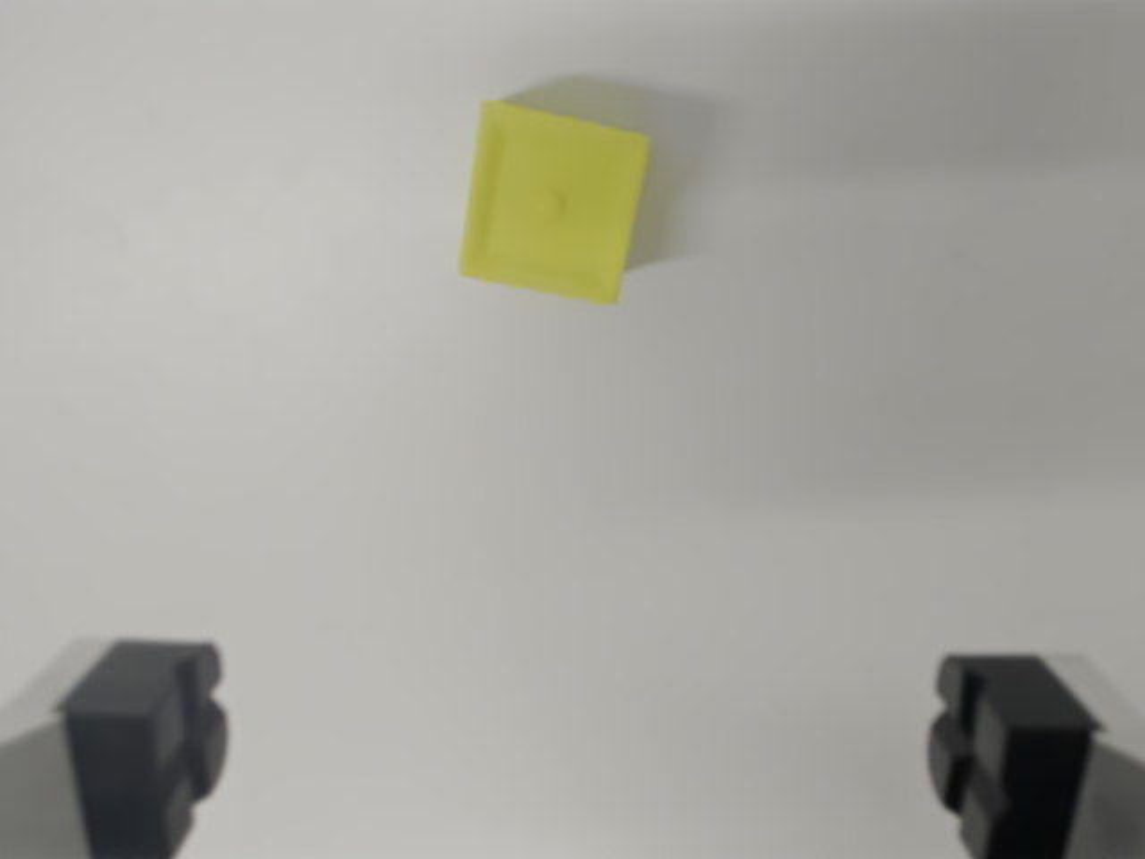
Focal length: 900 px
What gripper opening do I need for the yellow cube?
52 millimeters.
